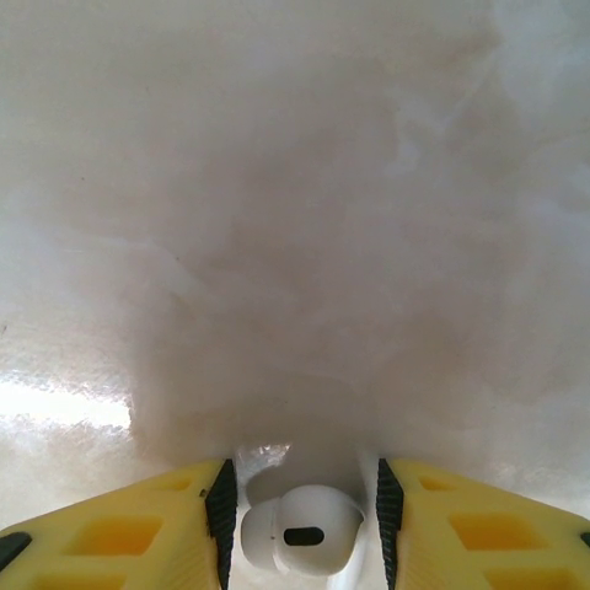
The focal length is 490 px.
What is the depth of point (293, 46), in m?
0.069
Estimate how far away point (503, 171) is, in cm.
7.6
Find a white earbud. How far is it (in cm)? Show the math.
Pixel: (295, 532)
Edge pixels: (243, 520), (355, 535)
Size in the image = sqrt((355 - 243)**2 + (535 - 520)**2) = 113 px
Physical size ~ 2.1 cm
Depth = focal length * physical size / size in the image = 490 * 2.1 / 113 = 9.1 cm
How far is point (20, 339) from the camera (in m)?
0.083
